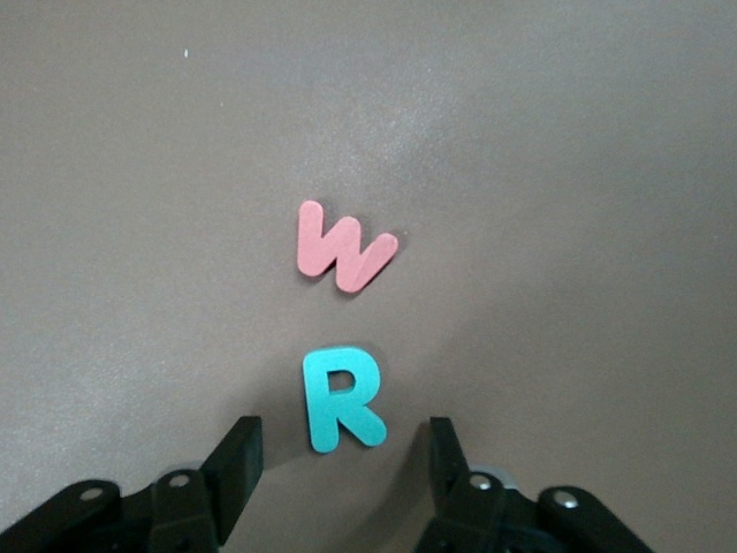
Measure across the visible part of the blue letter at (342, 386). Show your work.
Actual size ≈ 2.8 cm
Edge pixels: (337, 347), (348, 429)
Size in pixels = √((348 − 337)² + (429 − 347)²) = 83 px
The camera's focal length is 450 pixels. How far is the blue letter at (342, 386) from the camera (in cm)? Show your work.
Depth = focal length × actual size / size in pixels = 450 × 2.8 / 83 = 15.2 cm
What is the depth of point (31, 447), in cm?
14.9
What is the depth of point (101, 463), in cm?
15.0
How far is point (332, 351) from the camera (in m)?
0.150
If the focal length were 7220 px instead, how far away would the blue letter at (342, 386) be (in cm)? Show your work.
Depth = focal length × actual size / size in pixels = 7220 × 2.8 / 83 = 243.6 cm
